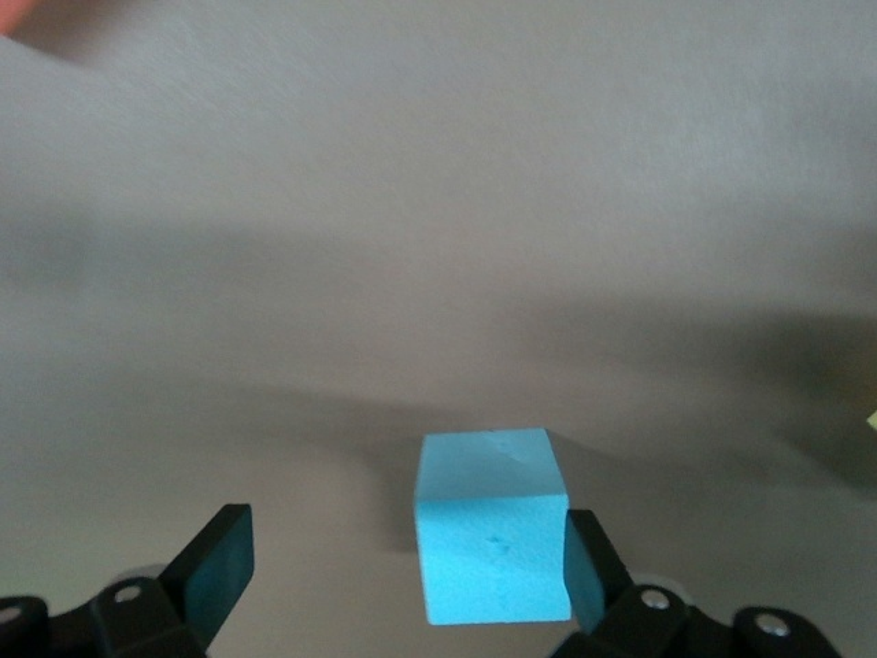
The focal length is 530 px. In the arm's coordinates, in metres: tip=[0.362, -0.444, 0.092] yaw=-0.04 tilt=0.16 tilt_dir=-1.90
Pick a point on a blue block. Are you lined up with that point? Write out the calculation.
Blue block: at (491, 501)
Spot straight below the gripper: (430, 415)
Error right in the picture ≈ 0.026 m
Error up in the picture ≈ -0.010 m
Picture right, in the arm's axes = (cos(yaw), sin(yaw)) = (cos(-0.04), sin(-0.04)) = (0.999, -0.040)
Picture up, in the arm's axes = (-sin(yaw), cos(yaw)) = (0.040, 0.999)
Move = error right × picture right + error up × picture up = 0.026 × (0.999, -0.040) + (-0.010) × (0.040, 0.999) = (0.026, -0.011) m
Goal = tip + move = (0.362, -0.444) + (0.026, -0.011) = (0.388, -0.455) m
Distance to move = √(0.026² + (-0.011)²) = 0.028 m
Lined up (within 0.02 m)? 0.028 ≥ 0.02, so no
